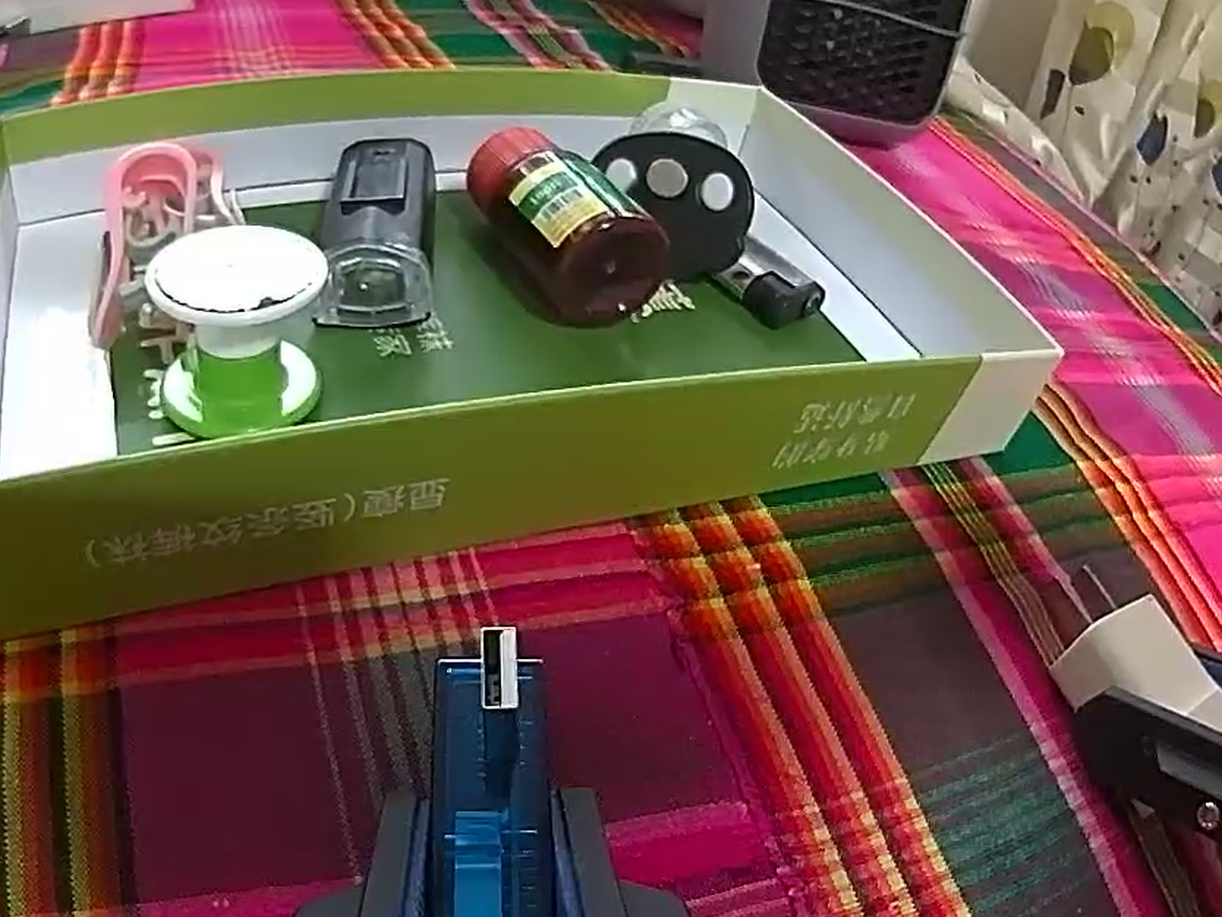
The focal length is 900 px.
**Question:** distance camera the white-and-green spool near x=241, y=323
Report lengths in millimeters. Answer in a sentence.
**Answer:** The white-and-green spool near x=241, y=323 has a depth from the camera of 148 millimeters.

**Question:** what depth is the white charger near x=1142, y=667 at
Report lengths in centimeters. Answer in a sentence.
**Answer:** In camera coordinates, the white charger near x=1142, y=667 has a depth of 14.5 centimeters.

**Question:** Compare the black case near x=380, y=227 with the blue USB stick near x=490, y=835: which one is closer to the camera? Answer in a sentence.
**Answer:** The nearer to the camera, of the black case near x=380, y=227 and the blue USB stick near x=490, y=835, is the blue USB stick.

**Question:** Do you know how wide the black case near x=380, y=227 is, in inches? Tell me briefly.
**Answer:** The black case near x=380, y=227 is roughly 1.0 inches across.

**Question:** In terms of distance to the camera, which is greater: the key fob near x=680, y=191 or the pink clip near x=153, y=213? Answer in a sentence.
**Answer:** Of the key fob near x=680, y=191 and the pink clip near x=153, y=213, the one sitting further away is the key fob.

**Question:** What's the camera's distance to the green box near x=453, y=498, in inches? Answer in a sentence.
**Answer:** The camera is separated from the green box near x=453, y=498 by 5.9 inches.

